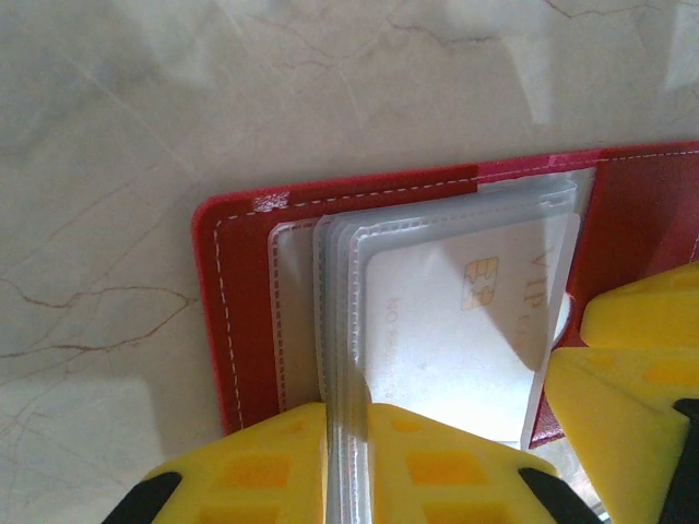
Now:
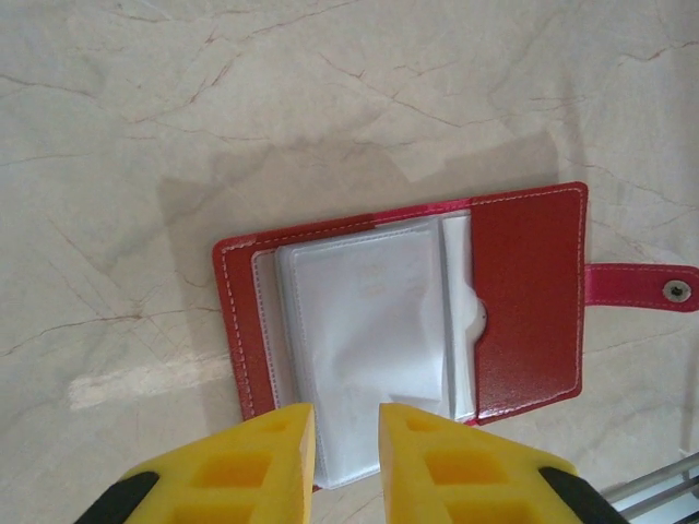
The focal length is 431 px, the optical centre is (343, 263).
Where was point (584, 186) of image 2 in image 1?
out of view
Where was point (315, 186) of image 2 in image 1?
[306, 105]
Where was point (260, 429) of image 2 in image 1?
on the gripper
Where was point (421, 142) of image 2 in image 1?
[504, 39]
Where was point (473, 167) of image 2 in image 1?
[572, 96]
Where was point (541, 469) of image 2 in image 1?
on the gripper
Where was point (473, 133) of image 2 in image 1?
[586, 34]
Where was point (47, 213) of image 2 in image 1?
out of view
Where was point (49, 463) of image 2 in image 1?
out of view
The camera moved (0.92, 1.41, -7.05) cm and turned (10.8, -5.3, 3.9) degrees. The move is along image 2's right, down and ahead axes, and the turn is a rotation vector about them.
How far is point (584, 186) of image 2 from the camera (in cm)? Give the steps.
Match in image 1: out of view, so can't triangulate
Depth ≈ 18.3 cm
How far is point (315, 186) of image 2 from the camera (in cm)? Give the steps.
Match in image 1: (306, 105)
Lens distortion: small
Corrected for the turn = (306, 105) rotated by (-10.8, 5.3, -3.9) degrees = (339, 194)
Parallax in x = 339 - 315 = 24 px
Pixels from centre = 339 - 343 = -4 px
Depth = (focal length * move right - pixels from centre * move ahead) / parallax = (431 * 0.92 - (-4) * (-7.05)) / 24 = (396.52 - 28.2) / 24 = 368.32 / 24 = 15.3 cm
